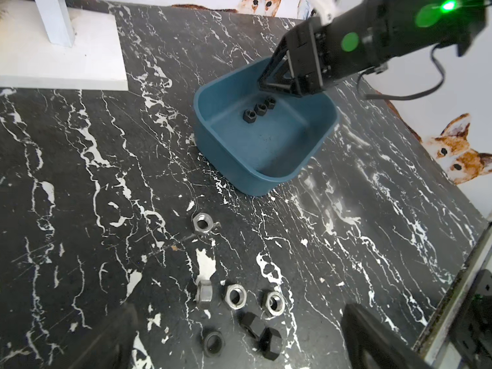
If the end effector travels 16 centimeters straight along where it's pointed, does it stop short of the silver nut at (235, 297)? (yes/no) Answer: No.
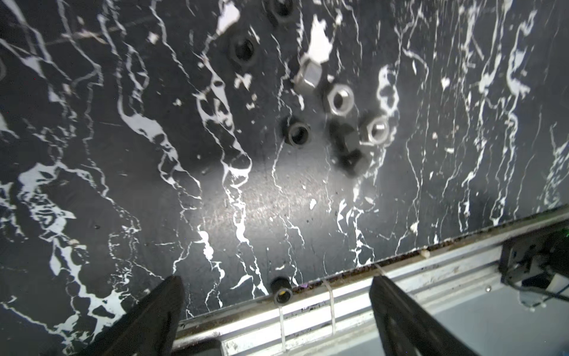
If the end effector travels 6 centimeters straight along where it's pointed, does it stop short of the black nut at (244, 46)? (yes/no) Answer: Yes.
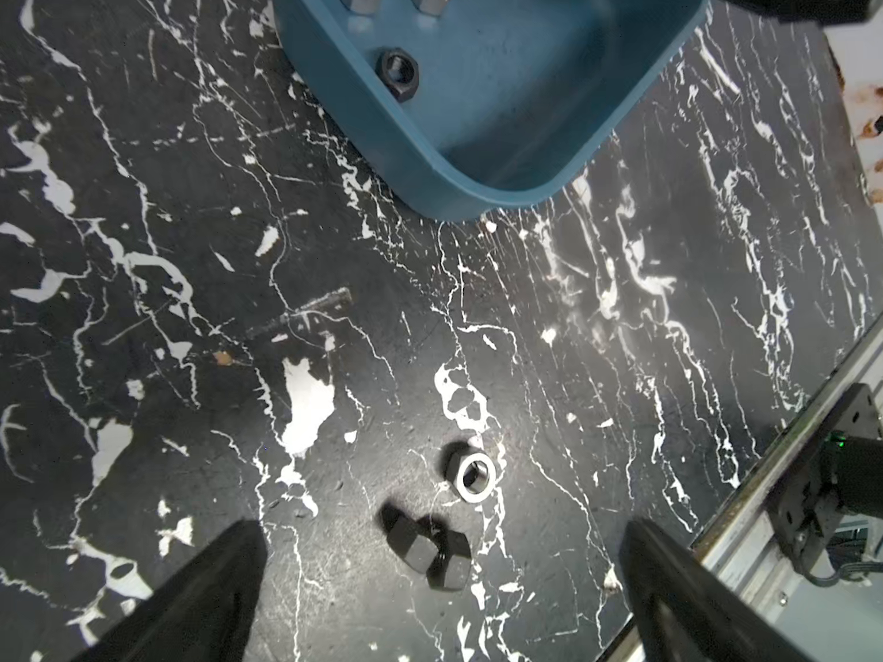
If the end effector travels 2 centimeters straight along where it's pointed, does it stop short of the dark nut at (448, 576)? (yes/no) Answer: Yes.
